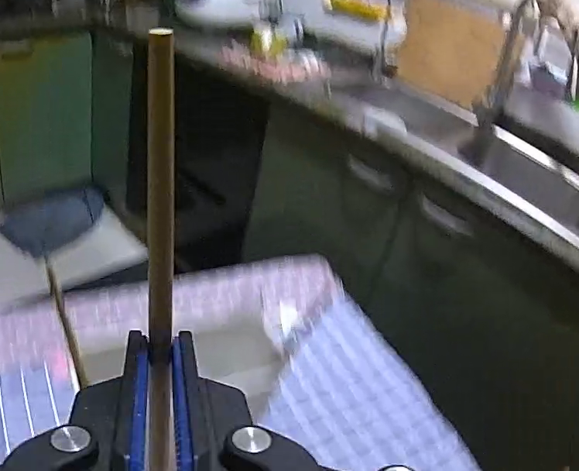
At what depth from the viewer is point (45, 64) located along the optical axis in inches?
57.56

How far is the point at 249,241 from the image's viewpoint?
1346mm

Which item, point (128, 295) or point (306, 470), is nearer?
point (306, 470)

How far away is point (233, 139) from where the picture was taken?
49.17 inches

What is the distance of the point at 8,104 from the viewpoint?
1.43 metres

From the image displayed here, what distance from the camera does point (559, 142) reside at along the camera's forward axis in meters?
1.19

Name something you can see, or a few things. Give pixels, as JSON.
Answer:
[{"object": "tan chopstick", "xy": [159, 188]}]

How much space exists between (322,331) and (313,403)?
0.367 feet

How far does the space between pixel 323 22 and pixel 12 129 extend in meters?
1.20

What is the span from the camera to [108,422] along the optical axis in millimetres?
82

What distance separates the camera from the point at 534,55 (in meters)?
1.25

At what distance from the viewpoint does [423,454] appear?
46.6cm

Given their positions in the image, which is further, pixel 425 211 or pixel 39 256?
pixel 39 256

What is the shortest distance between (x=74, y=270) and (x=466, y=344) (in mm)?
1302

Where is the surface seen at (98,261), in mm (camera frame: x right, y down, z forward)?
(-692, 97, 1641)

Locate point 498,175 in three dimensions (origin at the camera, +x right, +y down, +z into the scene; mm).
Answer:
(459, -122, 955)

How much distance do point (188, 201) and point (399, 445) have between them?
3.790 ft
